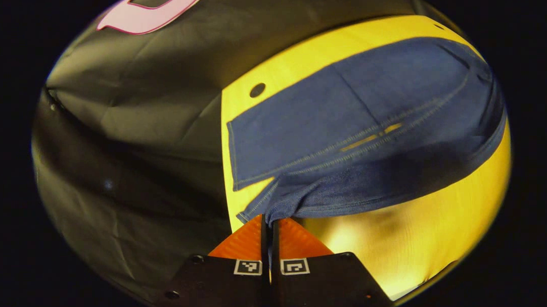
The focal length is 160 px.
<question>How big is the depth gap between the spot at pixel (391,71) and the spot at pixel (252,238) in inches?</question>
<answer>~2.2 inches</answer>
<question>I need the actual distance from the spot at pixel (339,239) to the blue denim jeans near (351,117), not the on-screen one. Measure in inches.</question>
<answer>~6.3 inches</answer>
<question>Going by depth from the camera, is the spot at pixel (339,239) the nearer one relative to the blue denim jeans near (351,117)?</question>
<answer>yes</answer>
